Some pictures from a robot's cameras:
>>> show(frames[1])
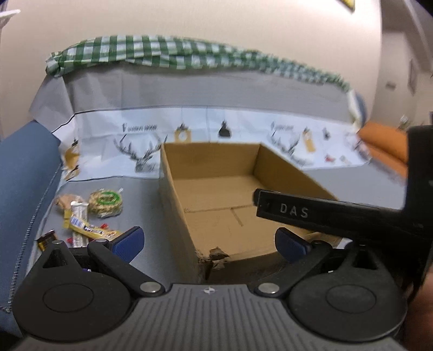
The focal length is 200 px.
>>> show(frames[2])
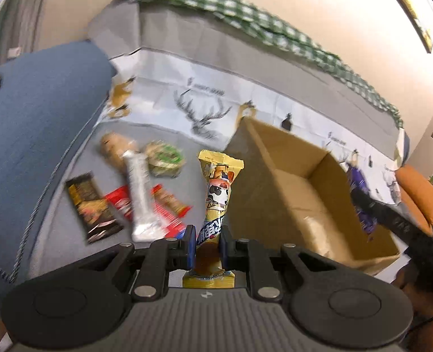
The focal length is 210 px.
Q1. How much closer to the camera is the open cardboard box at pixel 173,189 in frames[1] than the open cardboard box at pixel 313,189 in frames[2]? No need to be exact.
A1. 24 centimeters

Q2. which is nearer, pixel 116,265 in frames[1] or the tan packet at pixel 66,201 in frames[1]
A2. Pixel 116,265 in frames[1]

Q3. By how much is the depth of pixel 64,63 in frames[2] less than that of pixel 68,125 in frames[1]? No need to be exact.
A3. 24 centimeters

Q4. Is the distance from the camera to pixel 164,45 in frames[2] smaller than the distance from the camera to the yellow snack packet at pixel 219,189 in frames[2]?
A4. No

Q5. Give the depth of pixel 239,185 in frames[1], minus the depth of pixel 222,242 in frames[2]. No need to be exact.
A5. 41 centimeters

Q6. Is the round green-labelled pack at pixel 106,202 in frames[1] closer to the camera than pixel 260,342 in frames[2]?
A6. No

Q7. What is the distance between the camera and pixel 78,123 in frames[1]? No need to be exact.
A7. 54 centimeters

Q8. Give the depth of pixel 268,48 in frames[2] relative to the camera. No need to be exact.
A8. 60 centimeters

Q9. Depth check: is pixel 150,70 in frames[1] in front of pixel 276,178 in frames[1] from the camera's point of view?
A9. No

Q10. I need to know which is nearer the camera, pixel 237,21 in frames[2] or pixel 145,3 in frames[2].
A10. Pixel 145,3 in frames[2]

